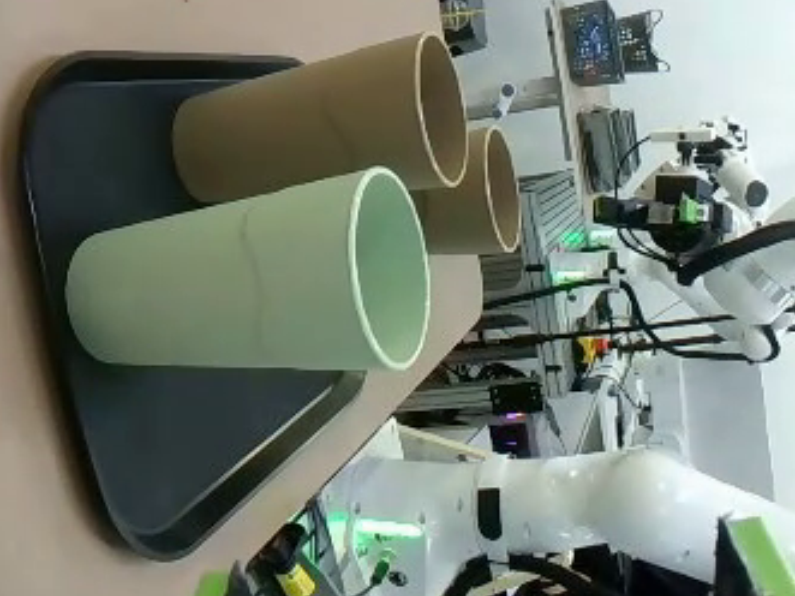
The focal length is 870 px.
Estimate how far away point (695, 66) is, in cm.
342.1
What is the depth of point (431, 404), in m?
2.465
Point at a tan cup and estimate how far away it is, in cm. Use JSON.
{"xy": [354, 111], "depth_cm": 43.9}
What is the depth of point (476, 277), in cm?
109.2
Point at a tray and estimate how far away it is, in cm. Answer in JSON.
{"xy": [176, 443], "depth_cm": 44.2}
